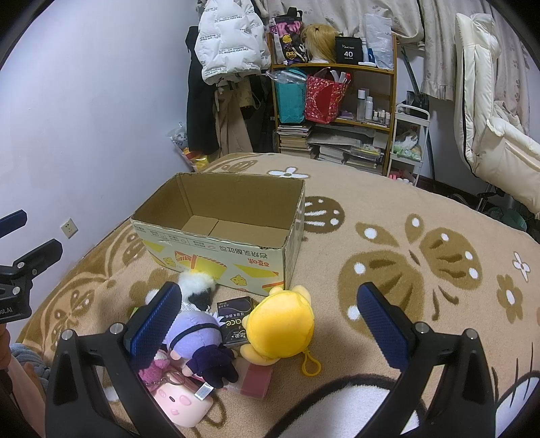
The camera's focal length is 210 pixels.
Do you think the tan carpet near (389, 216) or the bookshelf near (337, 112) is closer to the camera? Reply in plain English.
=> The tan carpet is in front.
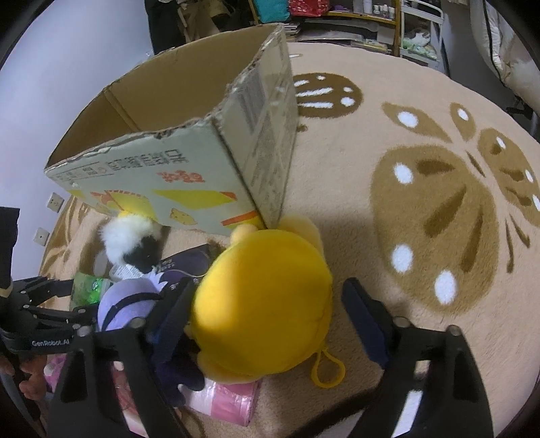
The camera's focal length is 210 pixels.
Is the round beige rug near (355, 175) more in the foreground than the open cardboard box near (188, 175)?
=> no
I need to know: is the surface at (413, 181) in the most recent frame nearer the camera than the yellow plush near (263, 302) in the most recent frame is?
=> no
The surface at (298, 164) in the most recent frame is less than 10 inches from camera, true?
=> yes
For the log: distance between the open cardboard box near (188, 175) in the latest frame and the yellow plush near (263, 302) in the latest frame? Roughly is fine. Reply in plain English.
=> They're about 3 inches apart.
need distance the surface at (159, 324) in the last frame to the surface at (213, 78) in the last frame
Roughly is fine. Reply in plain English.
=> ~8 inches
